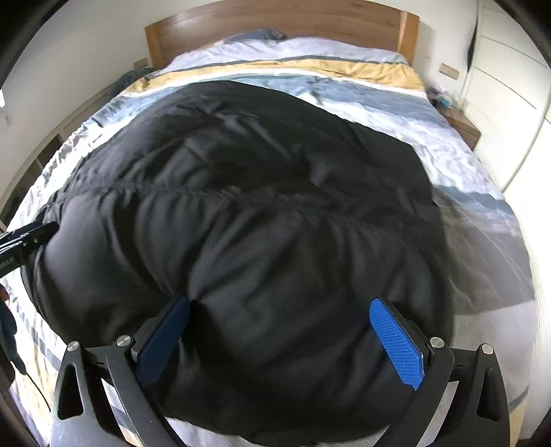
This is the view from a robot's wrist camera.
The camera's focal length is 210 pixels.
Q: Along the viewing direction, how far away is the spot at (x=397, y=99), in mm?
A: 603 mm.
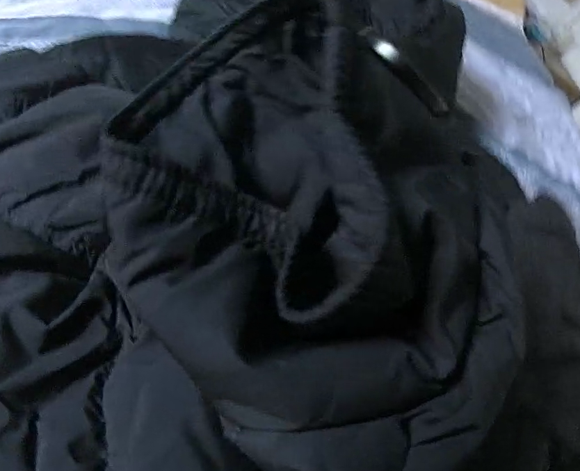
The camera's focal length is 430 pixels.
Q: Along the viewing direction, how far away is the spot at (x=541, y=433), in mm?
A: 191 mm.
